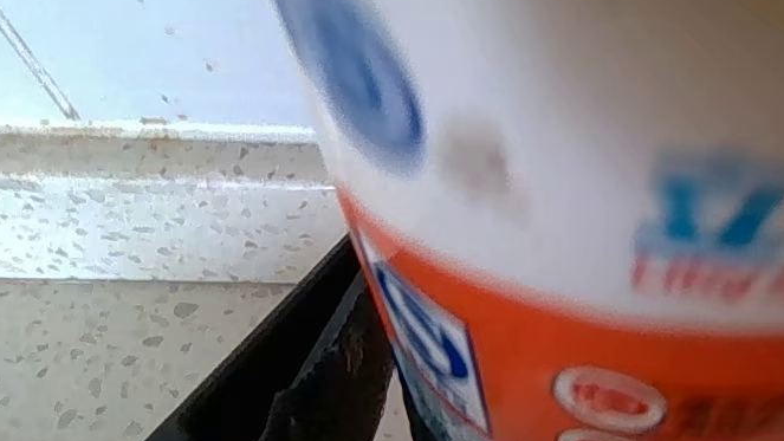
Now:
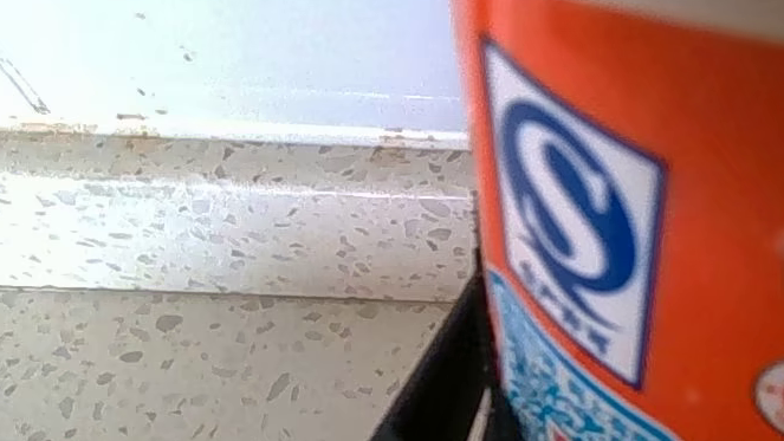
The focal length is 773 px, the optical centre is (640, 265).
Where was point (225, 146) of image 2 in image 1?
[241, 146]
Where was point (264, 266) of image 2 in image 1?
[274, 256]
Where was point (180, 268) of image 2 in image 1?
[196, 259]
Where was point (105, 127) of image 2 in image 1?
[130, 130]
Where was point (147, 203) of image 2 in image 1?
[170, 199]
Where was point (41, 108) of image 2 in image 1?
[72, 114]
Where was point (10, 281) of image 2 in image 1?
[35, 275]
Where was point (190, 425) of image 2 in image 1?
hidden
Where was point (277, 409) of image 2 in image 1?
hidden
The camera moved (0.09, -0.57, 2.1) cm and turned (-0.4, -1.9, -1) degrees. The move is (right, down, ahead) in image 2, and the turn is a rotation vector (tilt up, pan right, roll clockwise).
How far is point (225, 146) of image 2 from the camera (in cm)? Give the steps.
Same point in image 1: (241, 146)
Lens distortion: small
Without the rotation = (241, 146) rotated by (0.4, 1.9, 1) degrees = (275, 136)
Shift in x = 275 − 225 = 50 px
Pixels from centre = 275 − 640 = -365 px
Depth = (focal length × move right − pixels from centre × move ahead) ÷ shift = (773 × 0.09 − (-365) × 2.1) ÷ 50 = (69.57 − (-766.5)) ÷ 50 = 836.07 ÷ 50 = 16.7 cm
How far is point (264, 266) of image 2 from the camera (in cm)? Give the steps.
Same point in image 1: (274, 256)
Lens distortion: small
Without the rotation = (274, 256) rotated by (0.4, 1.9, 1) degrees = (305, 245)
Shift in x = 305 − 264 = 41 px
Pixels from centre = 305 − 640 = -335 px
Depth = (focal length × move right − pixels from centre × move ahead) ÷ shift = (773 × 0.09 − (-335) × 2.1) ÷ 41 = (69.57 − (-703.5)) ÷ 41 = 773.07 ÷ 41 = 18.9 cm
